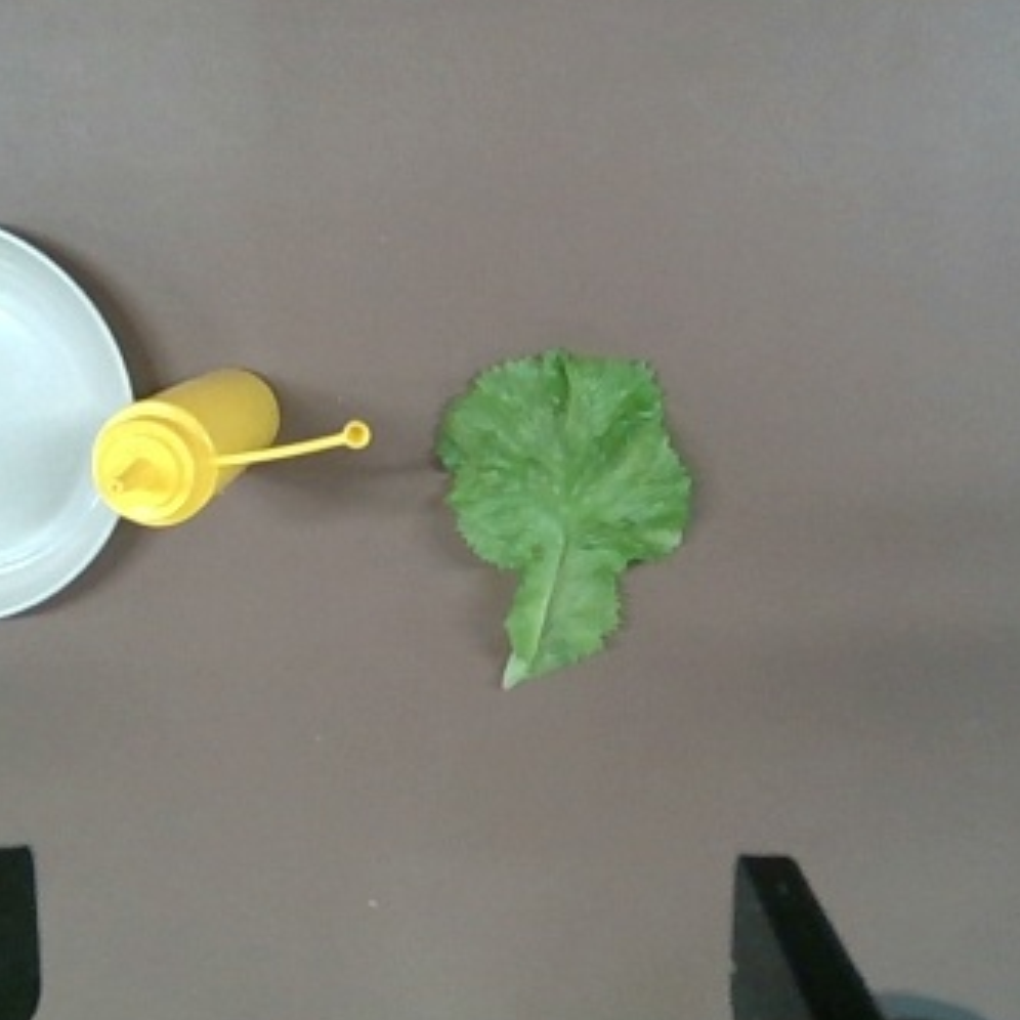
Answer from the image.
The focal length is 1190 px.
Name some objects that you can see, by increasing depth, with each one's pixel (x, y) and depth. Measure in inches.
1. yellow squeeze bottle: [161, 459], 17.0 in
2. green lettuce leaf: [566, 471], 22.5 in

